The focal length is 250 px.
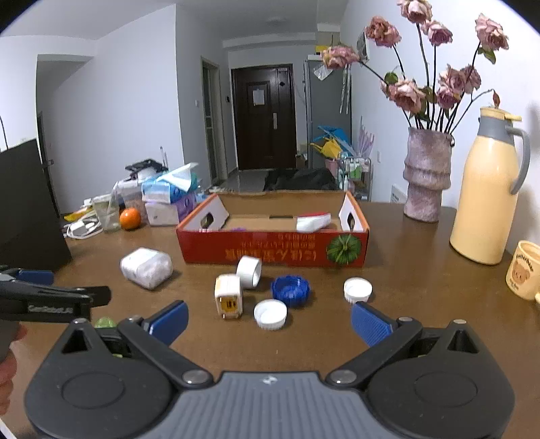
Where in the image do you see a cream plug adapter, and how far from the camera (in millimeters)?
(228, 297), 313 millimeters

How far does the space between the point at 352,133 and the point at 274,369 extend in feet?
9.76

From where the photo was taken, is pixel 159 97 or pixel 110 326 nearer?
pixel 110 326

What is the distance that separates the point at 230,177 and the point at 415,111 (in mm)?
4206

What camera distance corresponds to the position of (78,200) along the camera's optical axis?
3.05m

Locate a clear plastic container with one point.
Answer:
(146, 268)

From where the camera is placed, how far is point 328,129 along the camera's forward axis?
2532 millimetres

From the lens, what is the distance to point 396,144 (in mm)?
1377

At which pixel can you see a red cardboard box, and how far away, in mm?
(273, 252), 415 mm

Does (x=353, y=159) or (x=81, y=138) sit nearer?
(x=353, y=159)

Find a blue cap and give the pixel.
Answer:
(290, 291)

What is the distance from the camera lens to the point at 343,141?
7.574ft

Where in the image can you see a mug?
(522, 270)

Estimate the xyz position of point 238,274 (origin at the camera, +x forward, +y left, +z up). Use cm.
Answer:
(36.0, 4.7, -4.4)

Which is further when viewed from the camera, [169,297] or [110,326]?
[169,297]

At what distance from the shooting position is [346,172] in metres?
1.99

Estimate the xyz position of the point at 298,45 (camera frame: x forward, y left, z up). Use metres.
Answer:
(3.571, -0.505, 3.665)

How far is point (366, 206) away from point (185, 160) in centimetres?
259.5

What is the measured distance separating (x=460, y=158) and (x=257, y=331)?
91.1cm

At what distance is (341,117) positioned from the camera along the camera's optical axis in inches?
107.48

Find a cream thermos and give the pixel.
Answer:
(486, 199)

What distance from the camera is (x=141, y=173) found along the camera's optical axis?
645 mm

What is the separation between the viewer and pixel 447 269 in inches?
15.08
